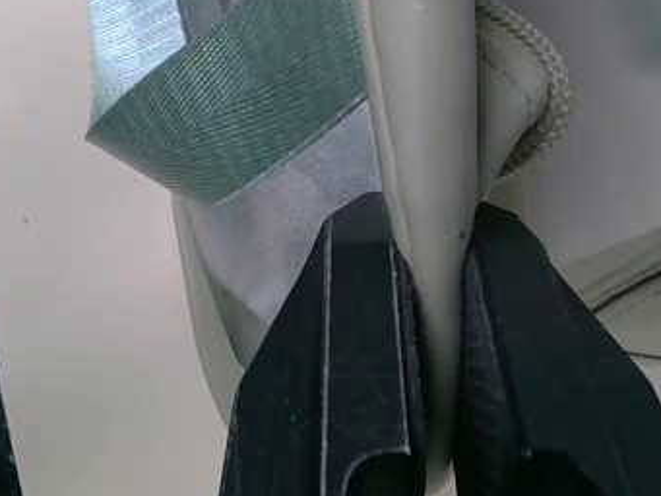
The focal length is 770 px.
Range to the surface at (185, 138)? Give it in inches.
~5.0 inches.
Give me the depth of the surface at (487, 146). Give it in inches.
~3.1 inches.
How far back is the surface at (0, 312) relative to the surface at (371, 28), as seen by the camera? Give it in inches.
~6.1 inches.
Judge whether the surface at (458, 132) lies more than 5.6 inches away from the camera.
No.
What's the spatial distance between the surface at (487, 146) and the surface at (371, 28)? Give it in inches.
~0.7 inches.
Calculate the distance from the surface at (390, 289) to the surface at (433, 103). Give it in inches.
~0.7 inches.
